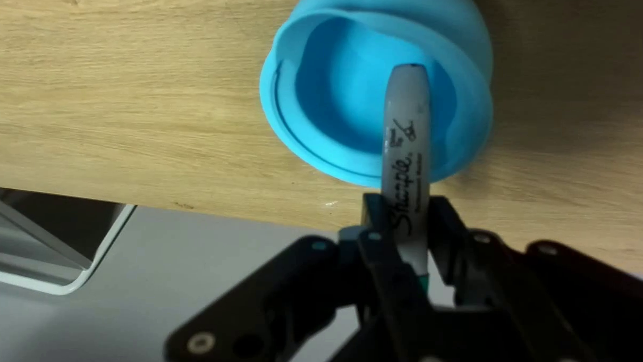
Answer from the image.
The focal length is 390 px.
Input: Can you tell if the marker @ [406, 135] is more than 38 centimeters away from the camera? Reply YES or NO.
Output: NO
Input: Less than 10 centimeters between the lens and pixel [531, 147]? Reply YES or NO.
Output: NO
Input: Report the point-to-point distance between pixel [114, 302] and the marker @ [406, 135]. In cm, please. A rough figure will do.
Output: 90 centimeters
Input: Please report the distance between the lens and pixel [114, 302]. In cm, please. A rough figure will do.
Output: 86 centimeters
